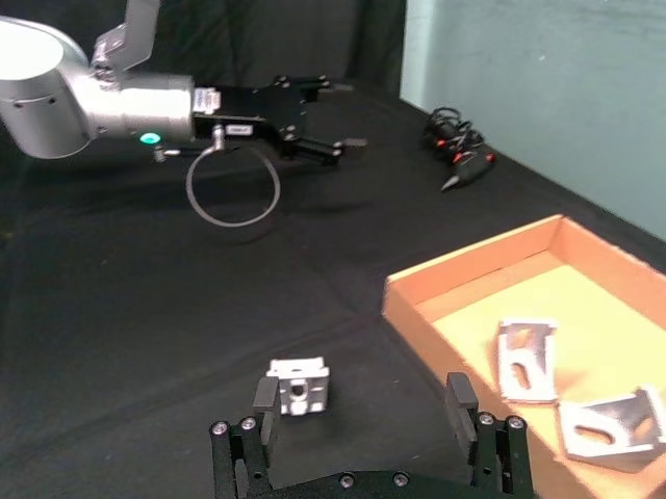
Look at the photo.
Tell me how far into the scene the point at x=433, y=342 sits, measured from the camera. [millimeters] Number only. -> 279
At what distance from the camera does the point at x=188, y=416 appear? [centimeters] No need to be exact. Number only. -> 26
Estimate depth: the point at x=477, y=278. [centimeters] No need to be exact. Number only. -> 37
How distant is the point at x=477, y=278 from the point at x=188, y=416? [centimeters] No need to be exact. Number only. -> 26
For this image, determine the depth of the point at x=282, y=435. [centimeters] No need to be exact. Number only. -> 25
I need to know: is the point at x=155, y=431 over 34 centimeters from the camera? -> No.
